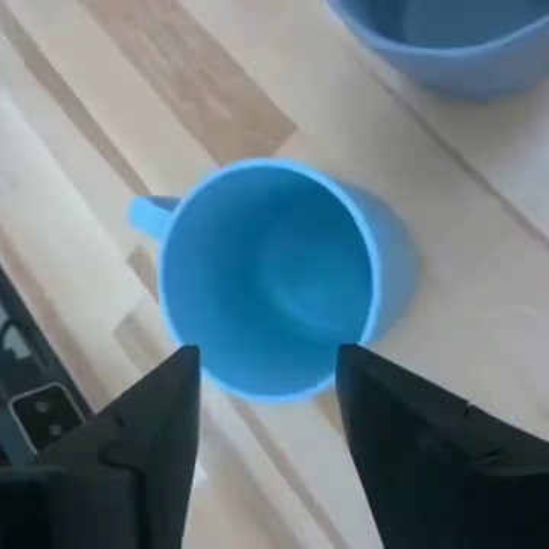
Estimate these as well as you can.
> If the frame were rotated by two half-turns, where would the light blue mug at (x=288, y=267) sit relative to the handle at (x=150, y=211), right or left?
Right
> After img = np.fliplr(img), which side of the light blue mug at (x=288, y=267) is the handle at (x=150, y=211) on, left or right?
Right
